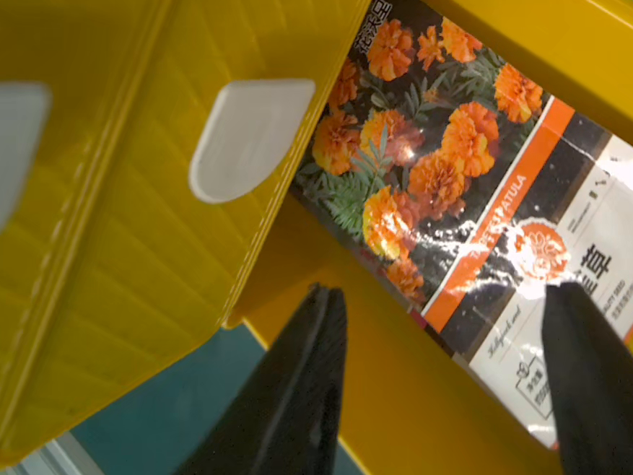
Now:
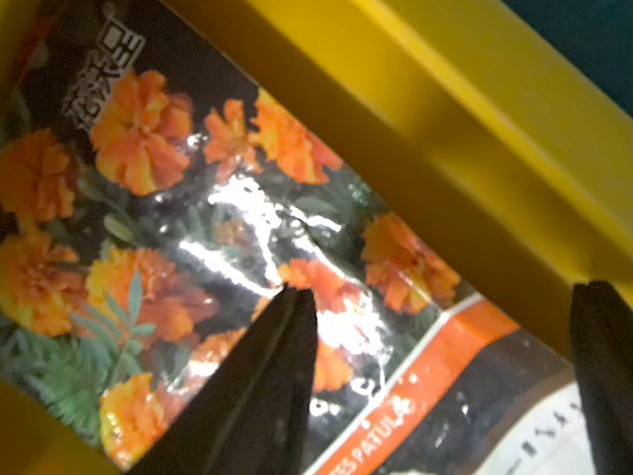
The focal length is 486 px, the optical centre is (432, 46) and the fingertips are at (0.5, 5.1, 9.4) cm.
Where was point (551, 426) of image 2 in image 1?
[603, 178]
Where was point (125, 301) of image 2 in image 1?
[379, 142]
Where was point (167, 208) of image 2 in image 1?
[400, 86]
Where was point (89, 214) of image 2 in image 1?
[364, 95]
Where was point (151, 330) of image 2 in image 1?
[390, 160]
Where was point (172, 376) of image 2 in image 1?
[401, 185]
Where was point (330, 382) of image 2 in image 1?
[483, 172]
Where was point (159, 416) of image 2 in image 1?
[395, 209]
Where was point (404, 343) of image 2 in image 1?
[520, 140]
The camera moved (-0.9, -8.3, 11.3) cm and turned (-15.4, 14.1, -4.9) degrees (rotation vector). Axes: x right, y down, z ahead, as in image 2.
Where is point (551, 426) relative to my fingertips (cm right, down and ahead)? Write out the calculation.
Match in image 1: (603, 178)
Lens distortion: small
Without the rotation = (603, 178) rotated by (15.4, -14.1, 4.9) degrees = (467, 49)
Disparity in y = 49 − 426 = -377 px
Pixels from centre = 49 − 46 = 3 px
Depth = (focal length × move down − pixels from centre × move ahead) / disparity = (486 × (-8.3) − 3 × 11.3) / (-377) = (-4033.8 − 33.9) / (-377) = -4067.7 / (-377) = 10.8 cm
Right of the camera ≈ 2.6 cm
Down from the camera ≈ 7.9 cm
From the fingertips = (right, down, depth) − fingertips = (2.6, 7.9, 10.8) − (0.5, 5.1, 9.4) = (2.1, 2.8, 1.4) cm
Between the fingers? no
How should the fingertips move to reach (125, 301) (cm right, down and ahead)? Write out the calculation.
Match in image 1: (379, 142)
Lens distortion: small
Without the rotation = (379, 142) rotated by (15.4, -14.1, 4.9) degrees = (250, 1)
Disparity in y = 1 − 301 = -300 px
Pixels from centre = 1 − 46 = -45 px
Depth = (focal length × move down − pixels from centre × move ahead) / disparity = (486 × (-8.3) − (-45) × 11.3) / (-300) = (-4033.8 − (-508.5)) / (-300) = -3525.3 / (-300) = 11.8 cm
Right of the camera ≈ -7.5 cm
Down from the camera ≈ 5.7 cm
From the fingertips = (right, down, depth) − fingertips = (-7.5, 5.7, 11.8) − (0.5, 5.1, 9.4) = (-8.0, 0.6, 2.4) cm
Between the fingers? no
